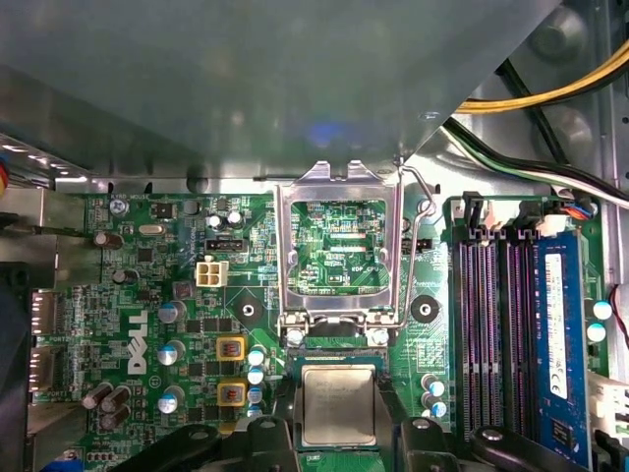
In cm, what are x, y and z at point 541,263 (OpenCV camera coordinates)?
(9.2, 0.9, 15.7)

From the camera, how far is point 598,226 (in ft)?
0.564

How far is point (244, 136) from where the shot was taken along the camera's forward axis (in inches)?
4.70

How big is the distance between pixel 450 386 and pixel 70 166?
0.183m

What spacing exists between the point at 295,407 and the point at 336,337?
0.128 feet

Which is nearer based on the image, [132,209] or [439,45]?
[439,45]

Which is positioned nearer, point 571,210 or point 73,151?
point 73,151

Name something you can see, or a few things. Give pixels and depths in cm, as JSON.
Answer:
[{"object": "cpu", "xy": [339, 405], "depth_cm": 15.5}, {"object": "board", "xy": [148, 285], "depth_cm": 16.5}, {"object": "socket", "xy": [339, 352], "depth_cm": 15.8}]

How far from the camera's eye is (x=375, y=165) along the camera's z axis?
0.154 meters

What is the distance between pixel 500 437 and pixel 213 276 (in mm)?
112

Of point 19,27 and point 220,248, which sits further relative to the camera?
point 220,248

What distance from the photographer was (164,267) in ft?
0.544

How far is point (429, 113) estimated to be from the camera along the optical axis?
4.02 inches

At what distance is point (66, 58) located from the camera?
75 millimetres

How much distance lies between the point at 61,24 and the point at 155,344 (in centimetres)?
13.0

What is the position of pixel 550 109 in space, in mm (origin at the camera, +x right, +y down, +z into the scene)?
(114, -64, 186)

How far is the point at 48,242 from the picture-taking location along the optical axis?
0.445 feet

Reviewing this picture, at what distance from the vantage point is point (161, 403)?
15.4cm
